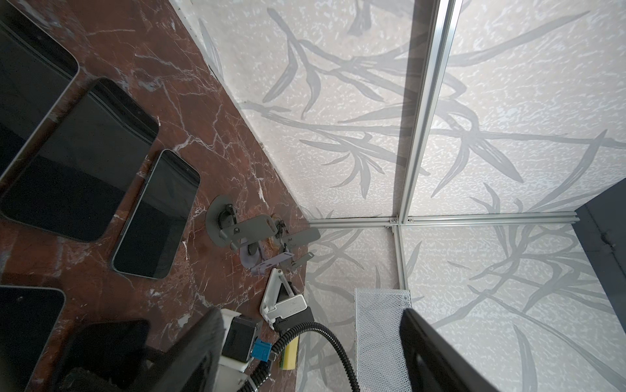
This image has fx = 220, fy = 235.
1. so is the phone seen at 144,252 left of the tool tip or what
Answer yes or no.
yes
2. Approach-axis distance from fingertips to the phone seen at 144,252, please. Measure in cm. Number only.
14.5
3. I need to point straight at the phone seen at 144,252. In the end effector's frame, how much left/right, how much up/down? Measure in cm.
19.5 to the left, 8.5 down
